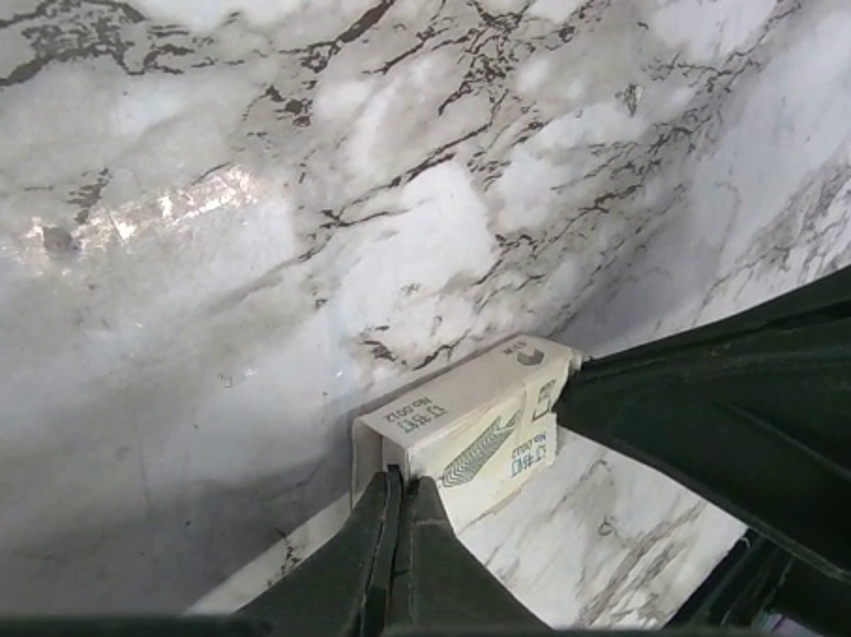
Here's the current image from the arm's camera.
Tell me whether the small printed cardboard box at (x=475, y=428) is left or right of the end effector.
right

